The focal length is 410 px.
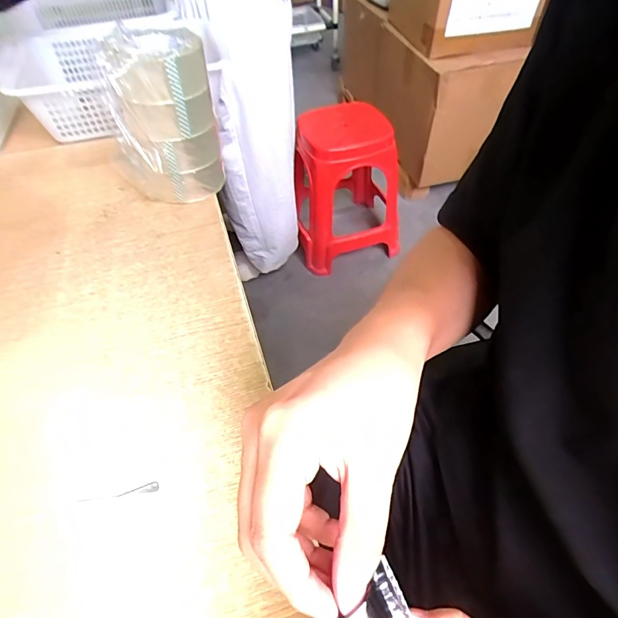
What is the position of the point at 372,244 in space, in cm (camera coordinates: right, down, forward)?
(23.2, -23.7, 151.6)

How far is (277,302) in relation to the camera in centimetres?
150.7

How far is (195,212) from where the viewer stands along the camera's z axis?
575 millimetres

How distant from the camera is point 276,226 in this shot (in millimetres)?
1323

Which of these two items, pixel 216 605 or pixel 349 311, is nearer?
pixel 216 605

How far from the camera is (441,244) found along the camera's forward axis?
0.39m

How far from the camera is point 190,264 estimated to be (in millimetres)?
506

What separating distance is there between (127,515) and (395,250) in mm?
1376

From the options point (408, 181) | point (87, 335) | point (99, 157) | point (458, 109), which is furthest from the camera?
point (408, 181)

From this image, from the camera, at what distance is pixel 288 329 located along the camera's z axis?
57.09 inches

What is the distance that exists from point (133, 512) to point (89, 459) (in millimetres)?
65

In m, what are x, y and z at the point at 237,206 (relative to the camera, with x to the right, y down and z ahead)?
(-0.213, -0.304, 1.235)

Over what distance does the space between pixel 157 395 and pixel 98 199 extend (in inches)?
14.46

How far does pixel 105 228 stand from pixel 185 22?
52.9 cm

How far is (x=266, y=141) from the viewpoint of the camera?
48.49 inches

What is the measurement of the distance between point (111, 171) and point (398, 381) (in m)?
0.61

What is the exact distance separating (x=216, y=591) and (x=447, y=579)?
0.767 feet

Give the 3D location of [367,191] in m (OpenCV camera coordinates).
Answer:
(0.248, -0.494, 1.743)

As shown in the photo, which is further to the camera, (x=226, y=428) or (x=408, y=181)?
(x=408, y=181)

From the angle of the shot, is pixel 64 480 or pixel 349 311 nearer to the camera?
pixel 64 480

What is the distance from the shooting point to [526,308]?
30.5 centimetres

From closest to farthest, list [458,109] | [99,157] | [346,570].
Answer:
[346,570] < [99,157] < [458,109]

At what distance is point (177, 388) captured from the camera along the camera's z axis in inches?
15.43
